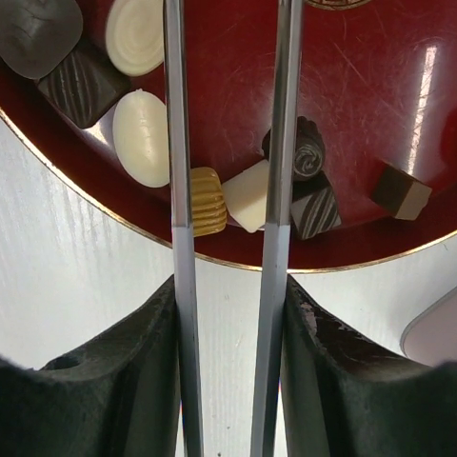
Which direction on screen, down or up, brings the cream-white chocolate cube at column 246, row 188 to the red plate at column 413, row 62?
A: down
B: up
B
is the red plate at column 413, row 62 sitting to the right of the fingers?
A: Yes
B: No
A
Seen from the wrist camera, is moving the cream-white chocolate cube at column 246, row 188 toward the red plate at column 413, row 62 a move to the right or to the left?
A: right
B: left
A
